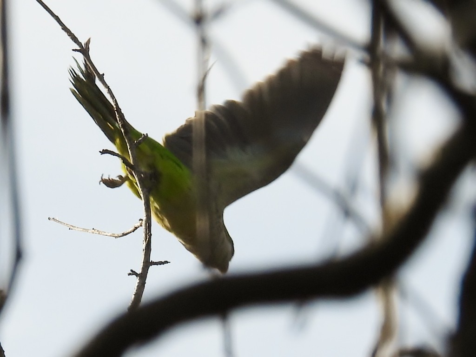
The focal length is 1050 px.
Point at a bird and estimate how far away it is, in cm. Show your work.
Pixel: (227, 147)
Endpoints: (107, 185), (339, 80)
Apparent span = √((339 − 107)² + (185 − 80)²) = 255 px
True span ≈ 22.0 cm
Distance from the camera = focal length × true span ÷ apparent span = 1050 × 22.0 ÷ 255 = 90.6 cm
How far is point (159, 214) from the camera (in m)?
0.872
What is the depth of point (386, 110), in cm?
46.9
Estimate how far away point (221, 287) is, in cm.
40.7
